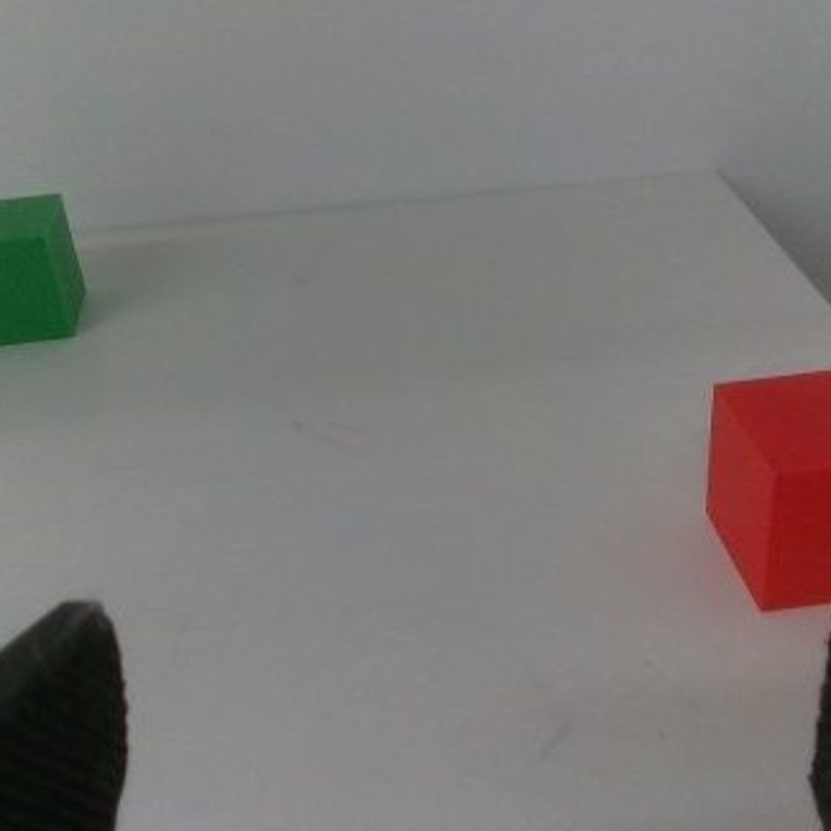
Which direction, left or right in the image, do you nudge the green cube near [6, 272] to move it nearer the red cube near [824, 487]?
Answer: right
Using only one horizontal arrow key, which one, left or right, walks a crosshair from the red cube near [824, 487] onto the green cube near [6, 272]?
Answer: left
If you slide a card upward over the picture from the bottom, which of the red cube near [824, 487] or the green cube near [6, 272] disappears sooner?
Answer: the red cube
